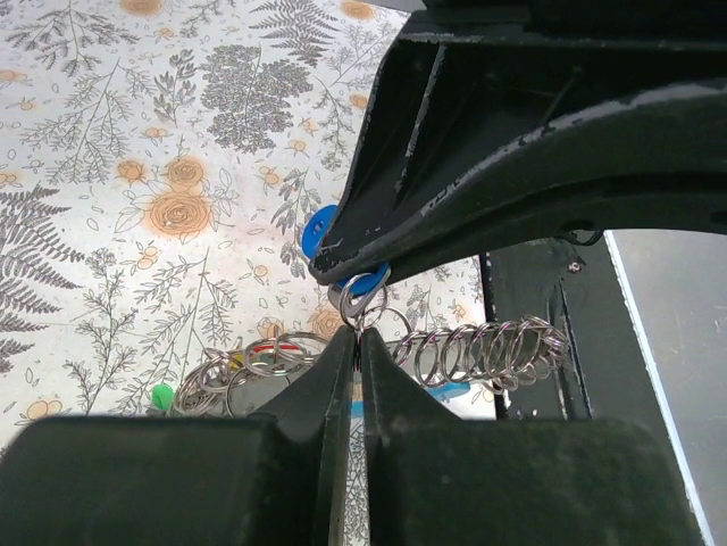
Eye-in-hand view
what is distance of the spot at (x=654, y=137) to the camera 7.8 centimetres
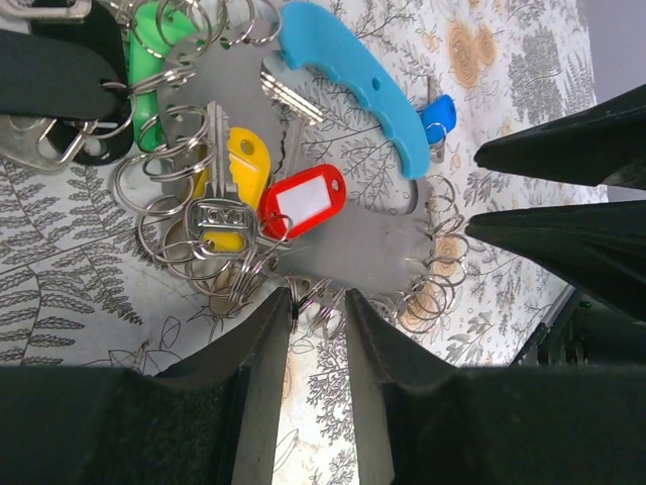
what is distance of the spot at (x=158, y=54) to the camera 12.2 centimetres
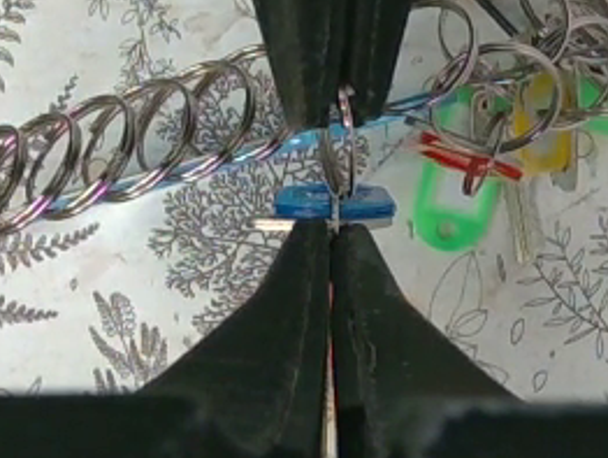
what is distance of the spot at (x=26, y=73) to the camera 26.2 centimetres
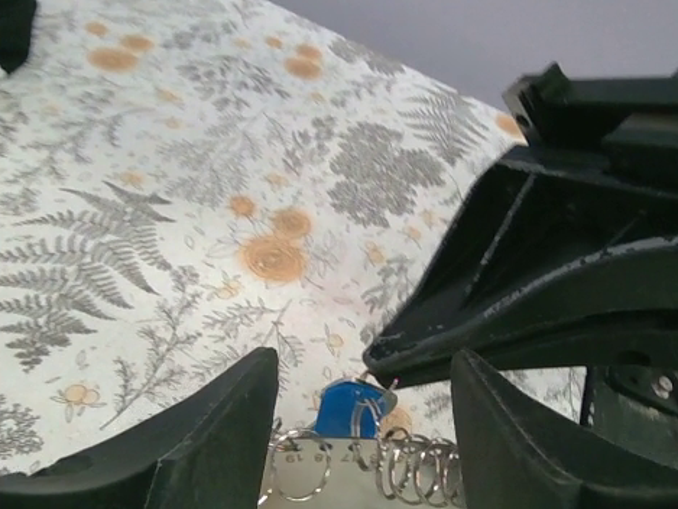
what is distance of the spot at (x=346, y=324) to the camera 36.8 centimetres
